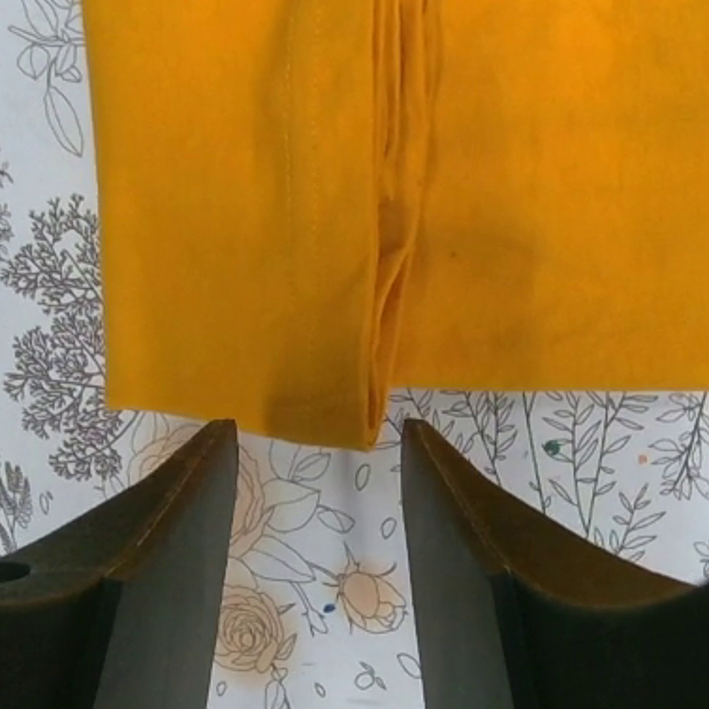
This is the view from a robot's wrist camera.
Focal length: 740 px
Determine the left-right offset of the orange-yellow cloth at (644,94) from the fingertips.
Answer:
right 0.074 m
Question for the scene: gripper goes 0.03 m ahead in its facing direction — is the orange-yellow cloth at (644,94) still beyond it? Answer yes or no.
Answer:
yes
